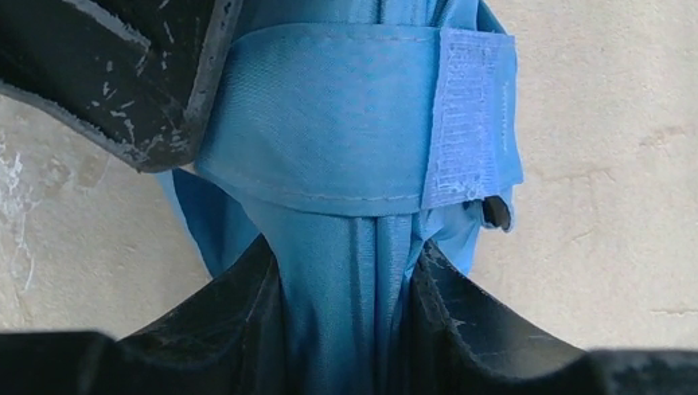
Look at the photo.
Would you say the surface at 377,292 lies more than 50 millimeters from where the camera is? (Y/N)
Y
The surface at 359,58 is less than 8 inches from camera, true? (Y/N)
Y
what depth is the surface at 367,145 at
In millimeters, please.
94
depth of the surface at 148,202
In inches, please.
7.6
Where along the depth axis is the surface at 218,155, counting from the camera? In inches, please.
4.3
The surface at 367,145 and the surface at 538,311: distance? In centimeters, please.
18.9
